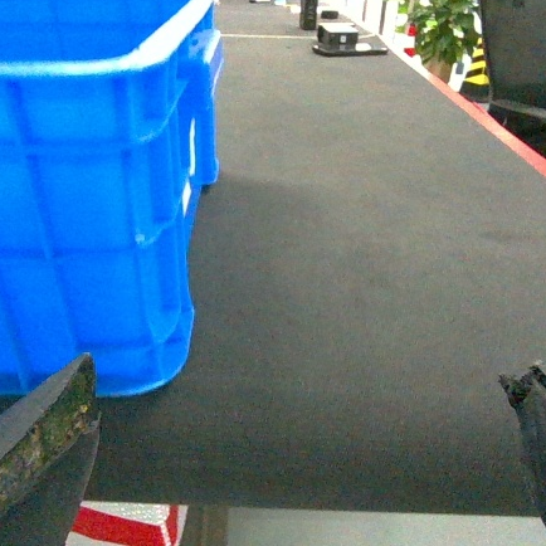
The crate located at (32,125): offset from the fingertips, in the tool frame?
9.3 cm left / 2.0 cm up / 10.2 cm forward
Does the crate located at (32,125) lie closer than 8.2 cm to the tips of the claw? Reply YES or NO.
NO
